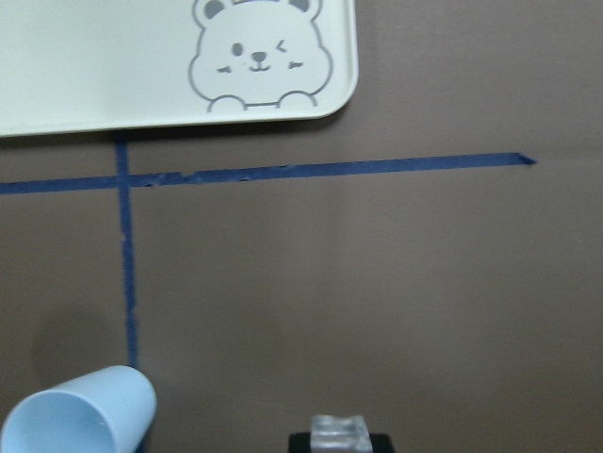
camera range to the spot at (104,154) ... 35.0 cm
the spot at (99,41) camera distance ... 34.9 cm
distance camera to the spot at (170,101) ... 34.4 cm
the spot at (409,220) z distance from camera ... 33.5 cm
